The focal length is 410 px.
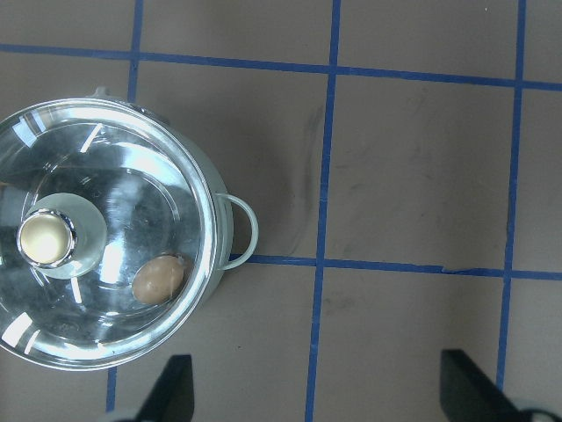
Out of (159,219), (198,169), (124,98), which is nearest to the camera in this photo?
(198,169)

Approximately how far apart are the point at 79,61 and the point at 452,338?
1.867 ft

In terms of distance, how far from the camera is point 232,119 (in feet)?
1.63

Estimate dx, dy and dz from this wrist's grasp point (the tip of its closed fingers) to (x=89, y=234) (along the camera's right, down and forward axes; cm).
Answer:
(-16.8, -3.9, 16.3)

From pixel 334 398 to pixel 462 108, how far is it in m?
0.39

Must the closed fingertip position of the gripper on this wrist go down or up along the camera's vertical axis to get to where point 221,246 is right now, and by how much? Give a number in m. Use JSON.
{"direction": "up", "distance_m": 0.024}

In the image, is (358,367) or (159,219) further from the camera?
(358,367)

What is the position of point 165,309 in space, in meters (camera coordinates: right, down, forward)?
(-0.113, 0.095, 0.380)

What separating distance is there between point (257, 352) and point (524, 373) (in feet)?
1.10

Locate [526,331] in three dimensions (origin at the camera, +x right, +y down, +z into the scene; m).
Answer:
(0.301, 0.155, 0.506)

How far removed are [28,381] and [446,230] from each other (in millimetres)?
544

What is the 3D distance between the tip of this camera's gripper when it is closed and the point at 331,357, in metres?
0.36

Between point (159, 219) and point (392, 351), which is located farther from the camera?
point (392, 351)

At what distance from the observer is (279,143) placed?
498 mm

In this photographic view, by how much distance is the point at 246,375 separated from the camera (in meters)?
0.50

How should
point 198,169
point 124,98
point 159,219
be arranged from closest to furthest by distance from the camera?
point 198,169
point 159,219
point 124,98

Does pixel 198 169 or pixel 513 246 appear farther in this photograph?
pixel 513 246

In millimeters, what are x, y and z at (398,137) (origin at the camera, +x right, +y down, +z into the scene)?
(138, -87, 502)

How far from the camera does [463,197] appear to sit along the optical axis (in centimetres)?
50.4

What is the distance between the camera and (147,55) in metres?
0.49

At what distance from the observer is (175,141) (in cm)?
36.4

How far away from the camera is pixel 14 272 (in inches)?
15.27

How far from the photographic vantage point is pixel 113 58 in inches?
19.35

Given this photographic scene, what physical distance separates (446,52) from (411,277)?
282mm

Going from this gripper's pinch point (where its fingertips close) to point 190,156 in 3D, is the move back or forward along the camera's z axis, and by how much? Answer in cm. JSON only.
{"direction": "forward", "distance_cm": 20.4}

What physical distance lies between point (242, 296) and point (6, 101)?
0.37m

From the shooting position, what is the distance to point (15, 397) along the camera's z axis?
0.49 m
